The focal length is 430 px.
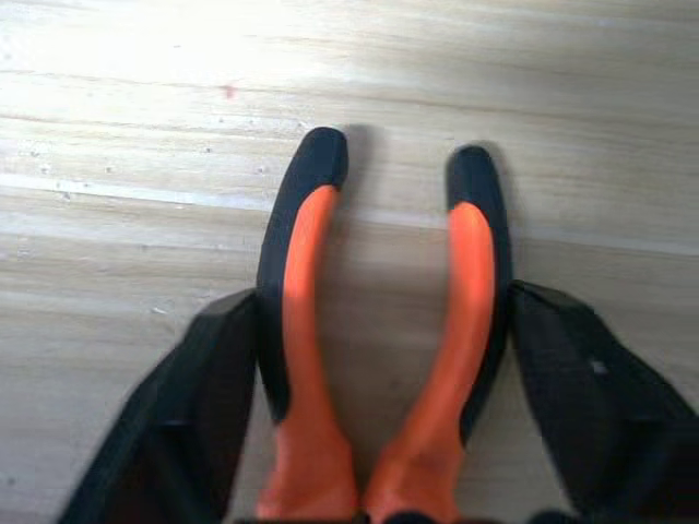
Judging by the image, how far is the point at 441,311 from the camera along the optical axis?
0.361 ft

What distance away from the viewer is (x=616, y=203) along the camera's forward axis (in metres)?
0.116

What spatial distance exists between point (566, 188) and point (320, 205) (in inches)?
2.68

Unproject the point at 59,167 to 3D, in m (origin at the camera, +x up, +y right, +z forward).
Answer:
(0.025, -0.078, 0.117)

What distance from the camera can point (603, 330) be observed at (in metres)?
0.074

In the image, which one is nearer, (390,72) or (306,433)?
(306,433)

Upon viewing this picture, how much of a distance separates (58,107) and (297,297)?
92 mm

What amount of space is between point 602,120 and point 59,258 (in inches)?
6.01

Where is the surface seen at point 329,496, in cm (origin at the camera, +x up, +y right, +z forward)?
(-4.6, -0.3, 8.4)

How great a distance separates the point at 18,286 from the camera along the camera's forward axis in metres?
0.111

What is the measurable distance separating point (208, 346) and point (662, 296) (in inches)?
4.54

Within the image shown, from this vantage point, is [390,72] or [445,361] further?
[390,72]

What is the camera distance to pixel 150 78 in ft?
0.399

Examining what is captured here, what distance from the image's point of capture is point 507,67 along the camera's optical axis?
124mm

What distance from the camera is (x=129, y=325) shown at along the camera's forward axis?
11.0cm

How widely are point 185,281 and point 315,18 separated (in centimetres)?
8.5

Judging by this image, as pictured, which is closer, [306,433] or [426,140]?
[306,433]

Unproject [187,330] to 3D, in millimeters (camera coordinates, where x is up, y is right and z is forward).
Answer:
(-12, -28, 76)

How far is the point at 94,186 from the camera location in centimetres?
11.6

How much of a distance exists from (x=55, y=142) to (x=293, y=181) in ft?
0.233

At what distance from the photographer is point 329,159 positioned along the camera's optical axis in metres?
0.104
